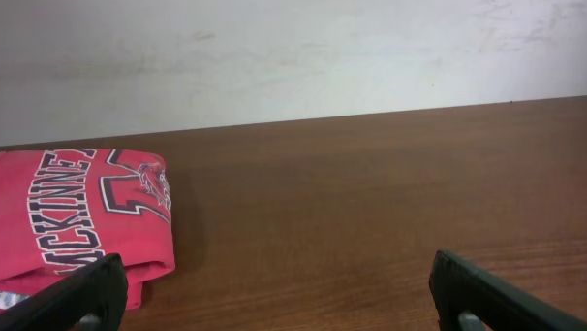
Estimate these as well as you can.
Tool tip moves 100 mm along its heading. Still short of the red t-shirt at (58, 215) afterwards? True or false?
true

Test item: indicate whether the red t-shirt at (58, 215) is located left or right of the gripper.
left

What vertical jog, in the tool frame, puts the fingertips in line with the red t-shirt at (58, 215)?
93 mm down

